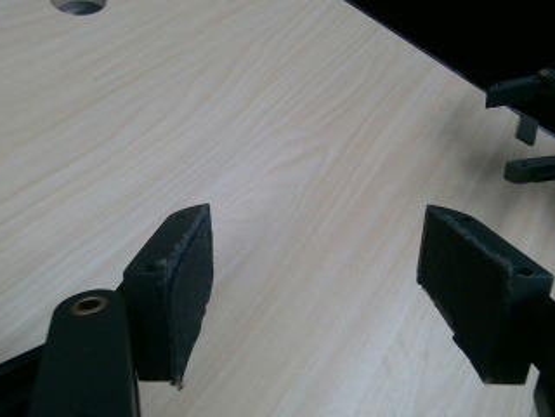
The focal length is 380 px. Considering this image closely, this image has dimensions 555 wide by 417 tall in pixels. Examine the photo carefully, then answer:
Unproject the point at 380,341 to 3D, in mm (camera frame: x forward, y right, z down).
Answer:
(257, 71, 91)

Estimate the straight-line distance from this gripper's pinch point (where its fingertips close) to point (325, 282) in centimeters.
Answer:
16.7

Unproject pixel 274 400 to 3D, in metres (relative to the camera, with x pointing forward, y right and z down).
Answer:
(0.225, -0.001, 0.115)

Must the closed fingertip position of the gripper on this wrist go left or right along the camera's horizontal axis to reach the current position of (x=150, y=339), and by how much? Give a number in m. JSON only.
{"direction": "left", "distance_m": 0.036}

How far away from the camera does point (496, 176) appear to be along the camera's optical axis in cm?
36.8

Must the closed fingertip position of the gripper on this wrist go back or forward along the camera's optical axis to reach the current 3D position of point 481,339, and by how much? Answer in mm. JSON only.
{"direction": "back", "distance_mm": 38}

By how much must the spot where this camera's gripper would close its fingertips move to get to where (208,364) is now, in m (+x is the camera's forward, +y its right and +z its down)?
(0.115, -0.054, 0.088)

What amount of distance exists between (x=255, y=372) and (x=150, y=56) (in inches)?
11.35

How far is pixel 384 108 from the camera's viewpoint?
1.260 ft

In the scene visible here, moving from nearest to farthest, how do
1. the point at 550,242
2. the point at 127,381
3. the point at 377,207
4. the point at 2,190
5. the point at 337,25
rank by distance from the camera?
the point at 127,381, the point at 2,190, the point at 377,207, the point at 550,242, the point at 337,25

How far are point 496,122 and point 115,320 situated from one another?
0.457 metres

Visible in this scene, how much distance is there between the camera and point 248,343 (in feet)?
0.782

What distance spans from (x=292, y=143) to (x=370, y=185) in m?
0.078

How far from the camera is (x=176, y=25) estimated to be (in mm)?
379

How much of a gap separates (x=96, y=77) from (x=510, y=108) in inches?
17.29

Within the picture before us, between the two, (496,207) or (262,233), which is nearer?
(262,233)

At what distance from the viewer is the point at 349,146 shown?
1.134 ft

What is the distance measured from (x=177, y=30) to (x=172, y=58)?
0.141ft

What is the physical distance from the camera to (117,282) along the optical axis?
0.788 feet

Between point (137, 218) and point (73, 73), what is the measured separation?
5.96 inches

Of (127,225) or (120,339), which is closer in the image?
(120,339)

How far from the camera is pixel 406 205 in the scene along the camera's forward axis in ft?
1.063

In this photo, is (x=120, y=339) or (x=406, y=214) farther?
(x=406, y=214)

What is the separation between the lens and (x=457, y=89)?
42.8 centimetres

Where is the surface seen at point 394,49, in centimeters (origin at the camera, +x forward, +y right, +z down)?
(44.1, 13.9, -18.8)

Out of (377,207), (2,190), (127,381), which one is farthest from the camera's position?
(377,207)

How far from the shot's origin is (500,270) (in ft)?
0.229
